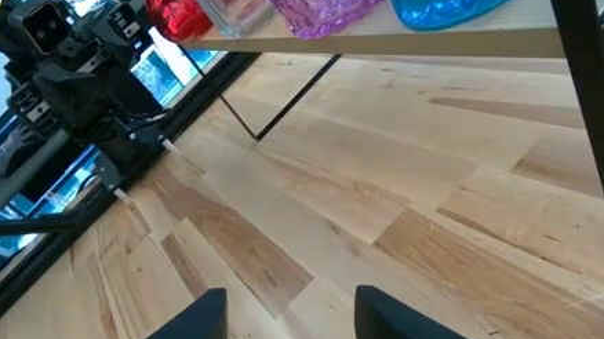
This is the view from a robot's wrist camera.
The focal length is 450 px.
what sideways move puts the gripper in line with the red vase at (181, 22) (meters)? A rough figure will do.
About 0.08 meters to the left, I think.
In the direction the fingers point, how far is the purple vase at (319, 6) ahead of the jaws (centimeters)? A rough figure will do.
15 centimeters or so.
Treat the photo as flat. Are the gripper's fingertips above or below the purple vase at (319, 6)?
In the photo, the gripper's fingertips are below the purple vase at (319, 6).
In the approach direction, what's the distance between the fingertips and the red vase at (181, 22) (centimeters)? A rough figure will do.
35 centimeters along the approach axis.
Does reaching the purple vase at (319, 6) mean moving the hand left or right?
Right, as far as I can tell.
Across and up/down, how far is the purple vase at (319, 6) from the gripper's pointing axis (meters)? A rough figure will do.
Go 0.02 meters to the right and 0.08 meters up.
